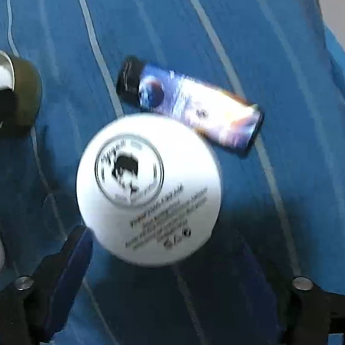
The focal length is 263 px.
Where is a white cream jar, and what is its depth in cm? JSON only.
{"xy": [148, 190], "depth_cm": 10.9}
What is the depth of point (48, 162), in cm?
16.5
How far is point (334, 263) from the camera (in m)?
0.12
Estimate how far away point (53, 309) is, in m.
0.07
